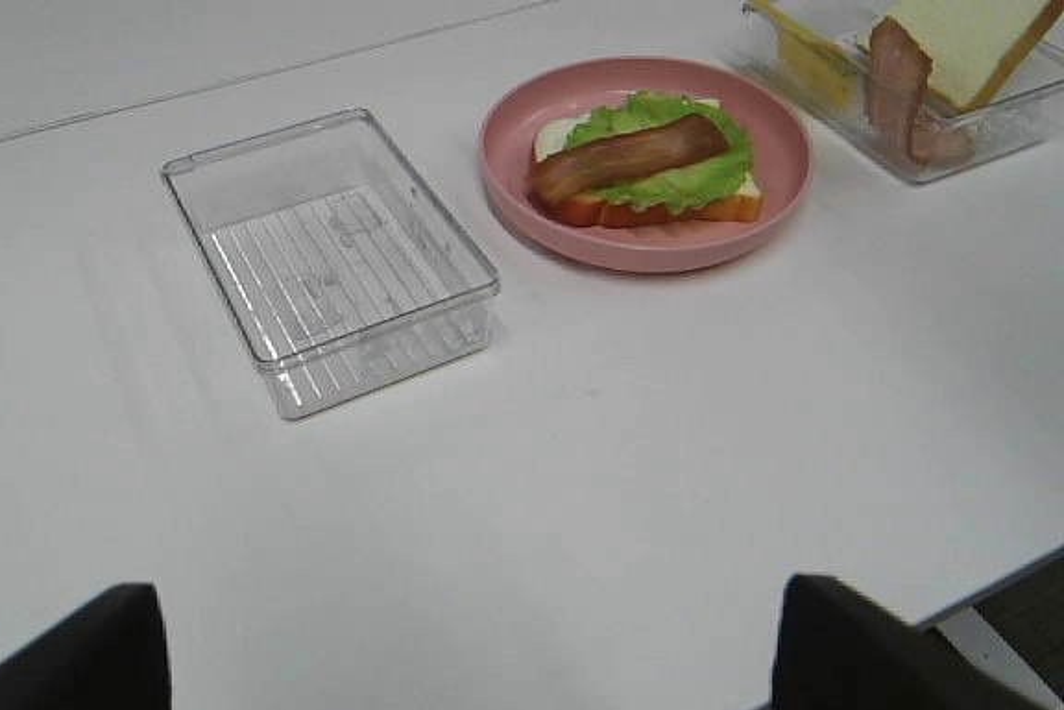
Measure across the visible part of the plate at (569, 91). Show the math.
True size ≈ 20.3 cm
Edges: (481, 165), (810, 165)
Size in the image = 810 − 481 = 329 px
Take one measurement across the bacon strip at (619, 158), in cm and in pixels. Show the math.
True size ≈ 12.0 cm
Edges: (530, 184), (718, 130)
Size in the image = √((718 − 530)² + (184 − 130)²) = 196 px
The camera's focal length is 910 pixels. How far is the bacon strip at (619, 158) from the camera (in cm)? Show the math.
Depth = focal length × true size ÷ size in the image = 910 × 12.0 ÷ 196 = 55.7 cm
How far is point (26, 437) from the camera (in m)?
0.469
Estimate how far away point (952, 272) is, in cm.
53.2
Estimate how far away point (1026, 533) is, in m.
0.415
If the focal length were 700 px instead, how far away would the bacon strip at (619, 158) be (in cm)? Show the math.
Depth = focal length × true size ÷ size in the image = 700 × 12.0 ÷ 196 = 42.9 cm
